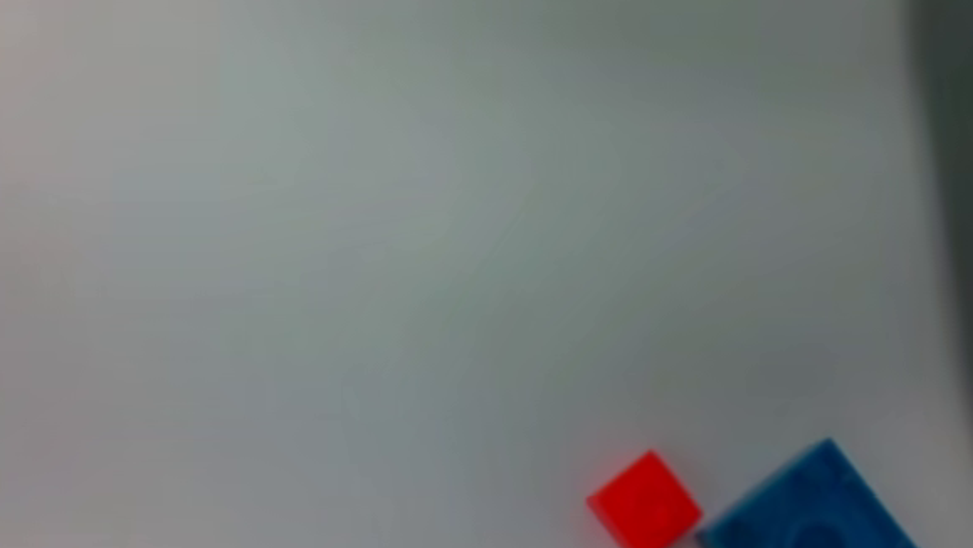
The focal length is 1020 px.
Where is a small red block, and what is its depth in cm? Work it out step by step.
Location: (646, 510)
Edges: (618, 474), (672, 542)
Size in the image = √((672 − 618)² + (542 − 474)²) = 87 px
True size ≈ 1.6 cm
Distance from the camera = focal length × true size / size in the image = 1020 × 1.6 / 87 = 18.8 cm
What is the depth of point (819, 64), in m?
0.234
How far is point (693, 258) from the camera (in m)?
0.218
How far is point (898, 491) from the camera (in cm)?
20.5
